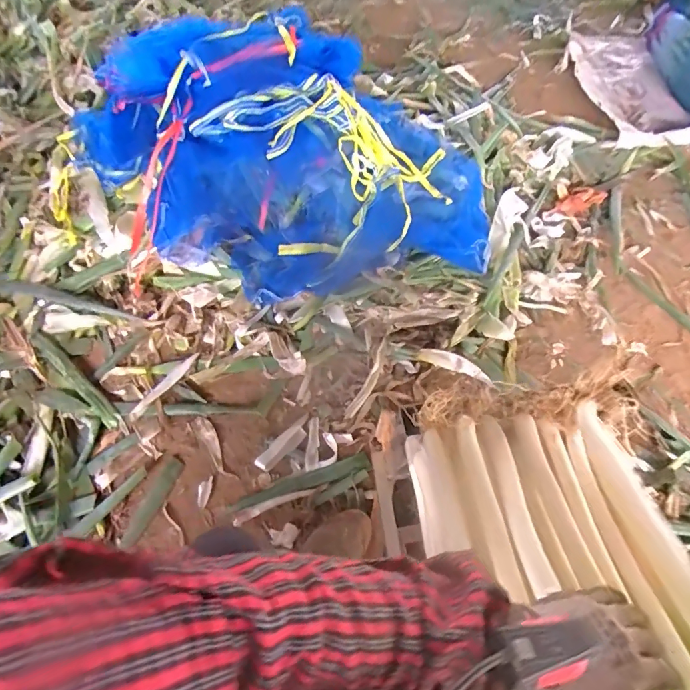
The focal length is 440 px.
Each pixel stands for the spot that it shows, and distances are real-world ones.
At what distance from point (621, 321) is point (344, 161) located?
765mm

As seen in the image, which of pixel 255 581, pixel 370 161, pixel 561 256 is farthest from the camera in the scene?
pixel 561 256

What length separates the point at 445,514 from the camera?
1.874 ft

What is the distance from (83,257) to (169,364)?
37.5cm

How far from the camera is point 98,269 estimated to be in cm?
104.6

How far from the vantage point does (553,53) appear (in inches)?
69.97

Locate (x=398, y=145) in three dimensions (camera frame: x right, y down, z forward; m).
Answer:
(0.128, -0.480, 1.054)

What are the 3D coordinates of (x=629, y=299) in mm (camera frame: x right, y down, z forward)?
(708, -113, 1092)

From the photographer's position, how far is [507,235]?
1.12 metres

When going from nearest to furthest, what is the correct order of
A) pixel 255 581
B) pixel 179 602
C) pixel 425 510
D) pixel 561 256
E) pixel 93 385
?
pixel 179 602 < pixel 255 581 < pixel 425 510 < pixel 93 385 < pixel 561 256

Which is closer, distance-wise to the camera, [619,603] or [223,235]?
[619,603]

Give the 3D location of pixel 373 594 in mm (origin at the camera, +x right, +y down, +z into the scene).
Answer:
(17, 156, 272)

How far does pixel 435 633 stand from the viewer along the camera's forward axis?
26.6cm

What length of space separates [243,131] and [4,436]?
0.79 m

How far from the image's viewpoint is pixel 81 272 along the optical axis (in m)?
1.04

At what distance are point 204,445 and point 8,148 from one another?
95.8 cm

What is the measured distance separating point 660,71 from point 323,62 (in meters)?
1.54

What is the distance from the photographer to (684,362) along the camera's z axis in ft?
3.33

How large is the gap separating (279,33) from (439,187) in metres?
0.53

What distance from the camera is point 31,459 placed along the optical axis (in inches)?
31.97

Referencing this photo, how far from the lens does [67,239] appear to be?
3.455 feet

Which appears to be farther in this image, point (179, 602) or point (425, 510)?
point (425, 510)

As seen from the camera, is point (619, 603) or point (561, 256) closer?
point (619, 603)
